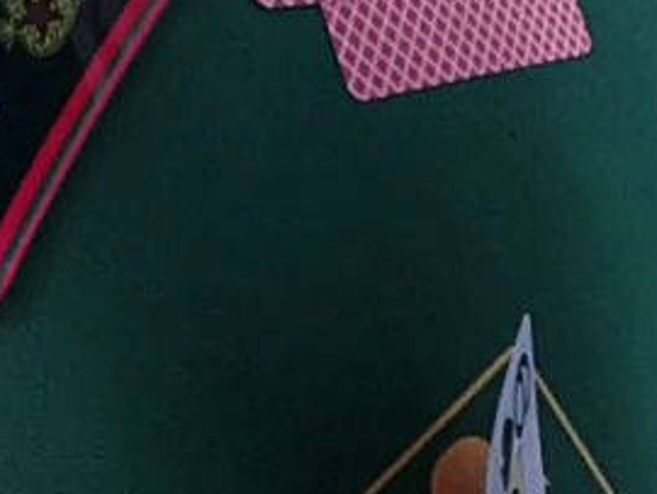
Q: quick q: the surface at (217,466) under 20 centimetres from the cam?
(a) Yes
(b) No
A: (a) Yes
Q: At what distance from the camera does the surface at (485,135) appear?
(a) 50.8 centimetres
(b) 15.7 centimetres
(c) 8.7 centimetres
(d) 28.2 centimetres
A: (b) 15.7 centimetres
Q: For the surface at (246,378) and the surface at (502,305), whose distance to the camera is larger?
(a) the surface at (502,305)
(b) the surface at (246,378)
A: (a) the surface at (502,305)
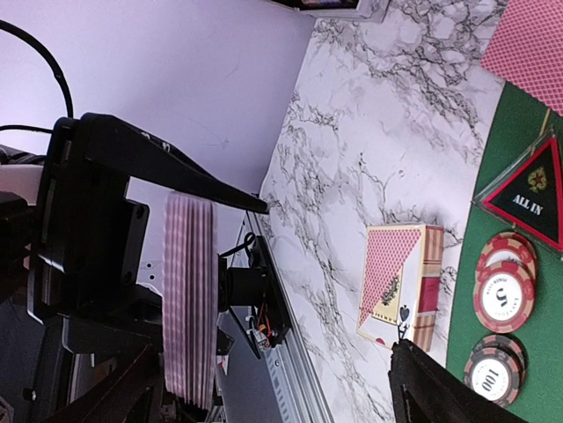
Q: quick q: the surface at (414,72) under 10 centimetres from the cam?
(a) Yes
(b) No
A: (b) No
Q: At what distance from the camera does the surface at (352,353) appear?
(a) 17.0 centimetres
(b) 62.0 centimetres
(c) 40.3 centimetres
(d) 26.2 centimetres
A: (d) 26.2 centimetres
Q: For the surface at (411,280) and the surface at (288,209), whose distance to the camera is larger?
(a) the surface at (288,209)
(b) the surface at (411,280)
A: (a) the surface at (288,209)
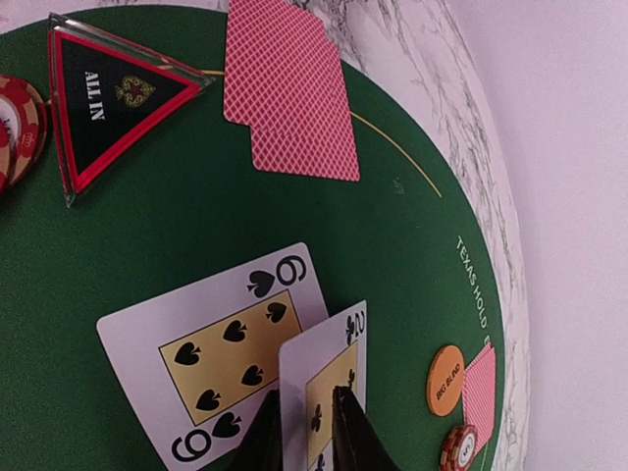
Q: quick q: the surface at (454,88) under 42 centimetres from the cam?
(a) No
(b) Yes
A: (b) Yes
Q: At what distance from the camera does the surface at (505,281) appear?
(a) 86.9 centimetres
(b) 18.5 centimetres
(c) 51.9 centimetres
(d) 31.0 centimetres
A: (d) 31.0 centimetres
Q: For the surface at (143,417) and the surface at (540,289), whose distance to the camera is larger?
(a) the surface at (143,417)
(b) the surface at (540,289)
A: (b) the surface at (540,289)
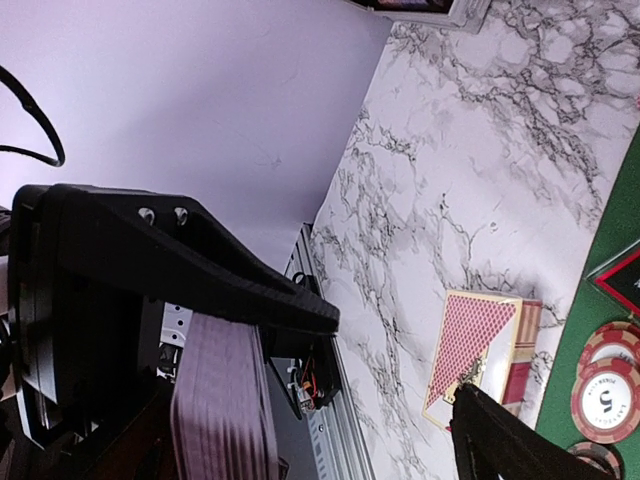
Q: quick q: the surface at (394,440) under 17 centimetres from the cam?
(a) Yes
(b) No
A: (b) No
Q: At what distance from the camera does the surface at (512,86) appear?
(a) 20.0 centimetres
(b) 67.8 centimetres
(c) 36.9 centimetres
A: (a) 20.0 centimetres
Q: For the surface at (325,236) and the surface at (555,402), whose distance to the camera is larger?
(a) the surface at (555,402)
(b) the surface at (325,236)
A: (b) the surface at (325,236)
